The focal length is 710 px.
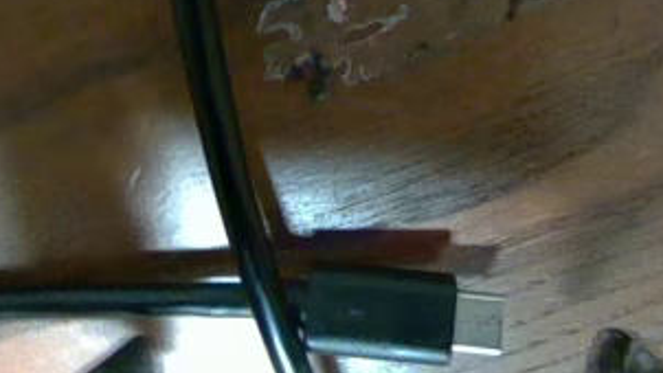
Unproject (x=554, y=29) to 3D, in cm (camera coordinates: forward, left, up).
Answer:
(8.8, -2.8, 2.0)

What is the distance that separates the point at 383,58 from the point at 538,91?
2.1cm

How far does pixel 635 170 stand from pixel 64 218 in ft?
0.257

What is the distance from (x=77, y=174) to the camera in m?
0.093

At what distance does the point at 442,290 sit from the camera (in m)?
0.099

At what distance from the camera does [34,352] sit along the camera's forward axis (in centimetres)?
10.6

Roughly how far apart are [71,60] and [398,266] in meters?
0.052

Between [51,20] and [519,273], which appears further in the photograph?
[519,273]

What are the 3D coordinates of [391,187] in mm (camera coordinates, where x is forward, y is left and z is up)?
(97, -8, 0)

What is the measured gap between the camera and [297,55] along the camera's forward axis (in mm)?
87

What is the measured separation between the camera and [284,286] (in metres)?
0.101

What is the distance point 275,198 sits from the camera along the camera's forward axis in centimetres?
9.6

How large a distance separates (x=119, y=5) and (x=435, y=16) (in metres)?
0.038

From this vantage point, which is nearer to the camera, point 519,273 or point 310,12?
point 310,12

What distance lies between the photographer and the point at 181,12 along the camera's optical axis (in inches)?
3.25

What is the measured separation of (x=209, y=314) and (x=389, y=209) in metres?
0.029

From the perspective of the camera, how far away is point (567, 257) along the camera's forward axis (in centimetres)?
10.5

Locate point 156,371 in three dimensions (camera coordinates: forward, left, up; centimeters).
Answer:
(10.9, 2.6, -2.8)

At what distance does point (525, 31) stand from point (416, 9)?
0.047 feet

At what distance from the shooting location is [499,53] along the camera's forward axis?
89mm

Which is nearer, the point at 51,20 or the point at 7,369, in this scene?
the point at 51,20
